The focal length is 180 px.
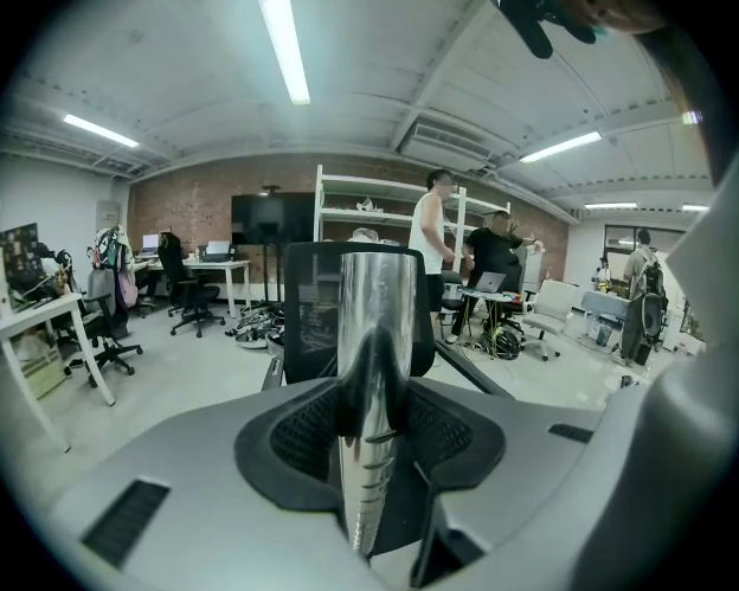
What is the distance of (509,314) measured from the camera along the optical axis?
2.426m

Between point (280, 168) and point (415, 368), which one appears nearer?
point (415, 368)

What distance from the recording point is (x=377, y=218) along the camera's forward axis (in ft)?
8.219

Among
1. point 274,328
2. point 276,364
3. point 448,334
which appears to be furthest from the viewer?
point 448,334

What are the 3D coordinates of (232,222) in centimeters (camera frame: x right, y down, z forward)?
(-203.5, -108.6, 218.0)

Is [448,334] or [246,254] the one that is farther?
[246,254]

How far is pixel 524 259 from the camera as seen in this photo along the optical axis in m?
3.073

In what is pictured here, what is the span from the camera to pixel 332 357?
53.4 centimetres

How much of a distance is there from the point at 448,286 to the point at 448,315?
0.517m

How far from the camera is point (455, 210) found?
2968mm

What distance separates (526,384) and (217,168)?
5.331 metres

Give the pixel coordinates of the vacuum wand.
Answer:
(376, 335)

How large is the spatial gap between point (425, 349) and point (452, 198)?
106.32 inches

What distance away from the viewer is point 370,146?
2566 millimetres

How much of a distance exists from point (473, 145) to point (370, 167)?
5.735 ft

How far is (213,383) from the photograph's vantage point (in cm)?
109.6

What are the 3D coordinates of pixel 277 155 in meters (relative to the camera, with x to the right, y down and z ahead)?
(-1.572, -2.391, 2.405)

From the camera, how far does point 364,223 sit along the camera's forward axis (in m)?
2.883
